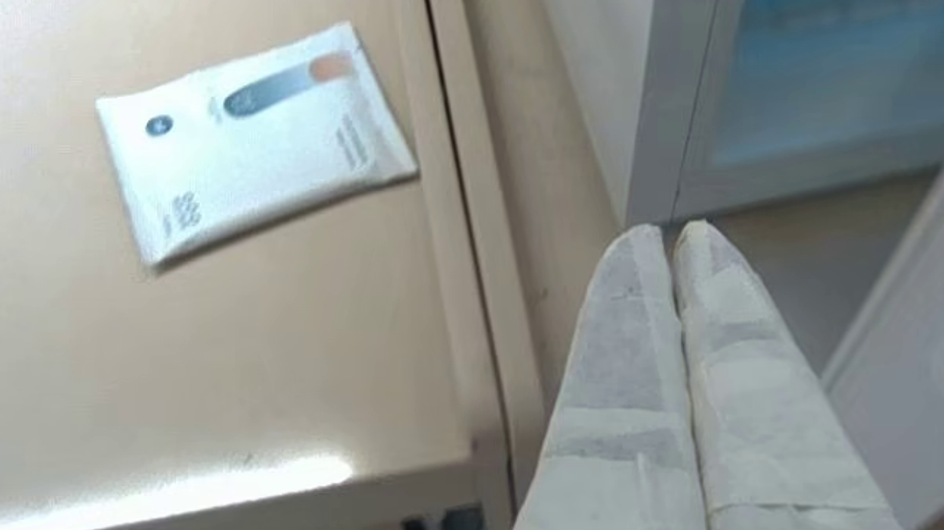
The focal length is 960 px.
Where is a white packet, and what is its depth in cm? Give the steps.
Pixel: (264, 137)
Edges: (121, 184), (381, 92)
Apparent span = sqrt((381 - 121)**2 + (184 - 92)**2) = 276 px
Physical span ~ 12.7 cm
Distance = focal length * physical span / apparent span = 960 * 12.7 / 276 = 44.2 cm
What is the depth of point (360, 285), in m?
0.422
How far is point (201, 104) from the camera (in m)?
0.464
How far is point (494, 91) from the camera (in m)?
0.480
